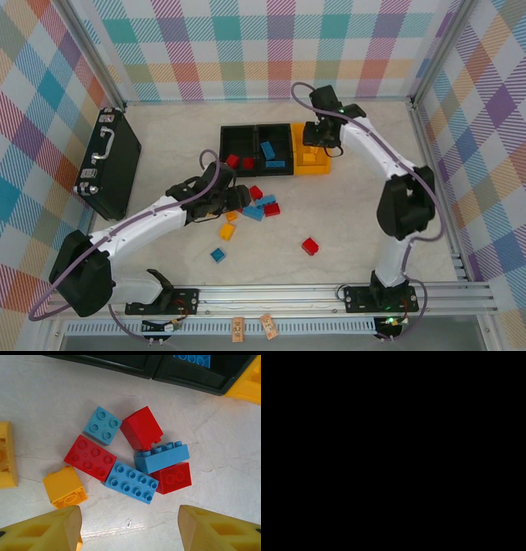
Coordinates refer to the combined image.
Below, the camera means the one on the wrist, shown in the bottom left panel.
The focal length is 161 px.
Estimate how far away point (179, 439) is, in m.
0.239
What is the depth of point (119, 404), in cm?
20.1
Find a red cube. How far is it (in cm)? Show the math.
Pixel: (141, 427)
Endpoints: (131, 414), (151, 444)
Size in pixels = sqrt((151 - 131)^2 + (444 - 414)^2) = 36 px
True size ≈ 4.1 cm
Distance from the camera = focal length * true size / size in pixels = 161 * 4.1 / 36 = 18.3 cm
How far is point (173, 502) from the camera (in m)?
0.234
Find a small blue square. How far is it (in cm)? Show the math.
Pixel: (102, 425)
Endpoints: (90, 419), (116, 434)
Size in pixels = sqrt((116 - 90)^2 + (434 - 419)^2) = 30 px
True size ≈ 3.2 cm
Distance from the camera = focal length * true size / size in pixels = 161 * 3.2 / 30 = 17.2 cm
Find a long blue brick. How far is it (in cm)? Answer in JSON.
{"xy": [131, 482], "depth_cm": 18.7}
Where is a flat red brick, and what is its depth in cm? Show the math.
Pixel: (90, 458)
Endpoints: (71, 447), (111, 470)
Size in pixels = sqrt((111 - 71)^2 + (470 - 447)^2) = 46 px
True size ≈ 4.8 cm
Distance from the camera = focal length * true size / size in pixels = 161 * 4.8 / 46 = 16.8 cm
